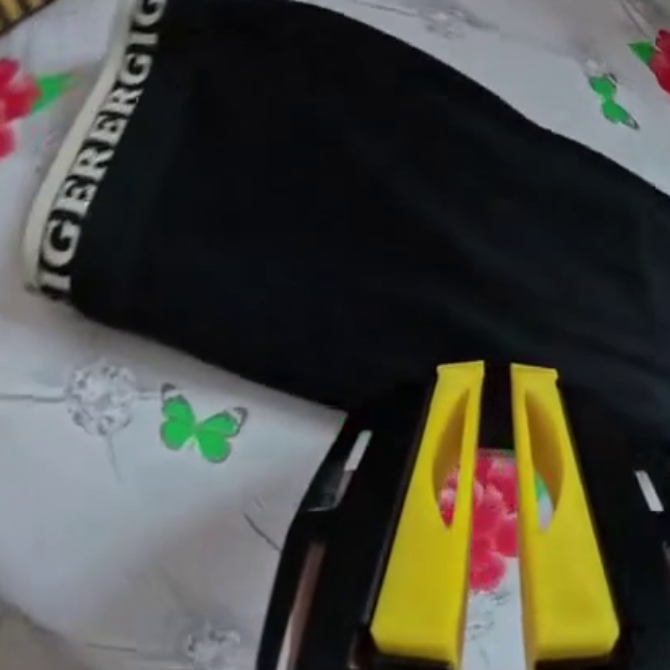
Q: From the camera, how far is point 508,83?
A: 25.0cm.
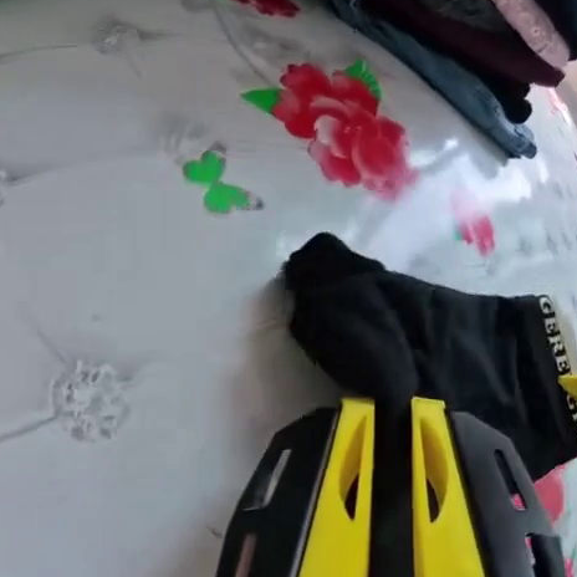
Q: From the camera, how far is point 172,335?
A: 16.8cm.
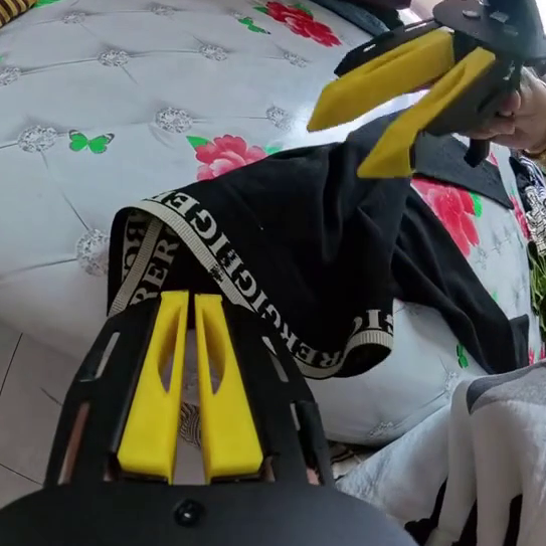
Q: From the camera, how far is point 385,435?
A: 26.1cm.
